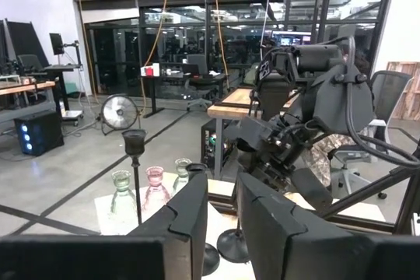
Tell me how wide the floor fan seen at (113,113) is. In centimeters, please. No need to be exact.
Probably around 52 centimeters.
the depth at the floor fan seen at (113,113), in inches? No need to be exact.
I'd say 145 inches.
